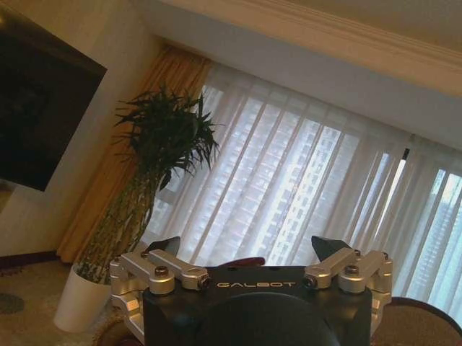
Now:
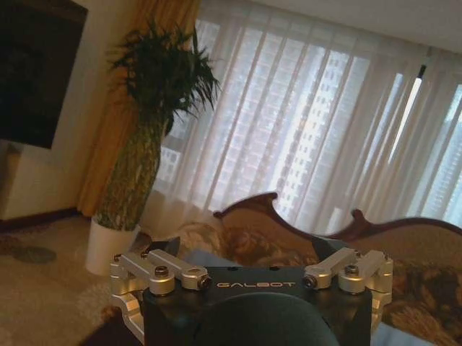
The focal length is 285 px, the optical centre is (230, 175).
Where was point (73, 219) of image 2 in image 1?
[50, 265]
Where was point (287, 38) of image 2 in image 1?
[285, 110]
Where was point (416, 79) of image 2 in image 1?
[401, 160]
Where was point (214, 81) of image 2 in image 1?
[214, 143]
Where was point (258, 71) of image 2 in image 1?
[257, 133]
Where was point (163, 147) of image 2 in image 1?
[156, 199]
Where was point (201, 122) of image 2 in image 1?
[197, 178]
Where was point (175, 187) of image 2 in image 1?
[162, 240]
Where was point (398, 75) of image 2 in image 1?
[384, 155]
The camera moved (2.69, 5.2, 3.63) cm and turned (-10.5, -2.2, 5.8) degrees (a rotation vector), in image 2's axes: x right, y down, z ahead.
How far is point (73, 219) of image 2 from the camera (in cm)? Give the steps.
Match in image 1: (50, 265)
Lens distortion: small
Without the rotation = (50, 265) rotated by (10.5, 2.2, -5.8) degrees = (79, 225)
Parallax in x = 79 - 73 = 6 px, too small to triangulate
Estimated depth: about 253.9 cm
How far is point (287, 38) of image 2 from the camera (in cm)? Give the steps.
Match in image 1: (285, 110)
Lens distortion: small
Without the rotation = (285, 110) rotated by (10.5, 2.2, -5.8) degrees = (290, 45)
Parallax in y = 45 - 38 = 7 px, too small to triangulate
Estimated depth: about 240.5 cm
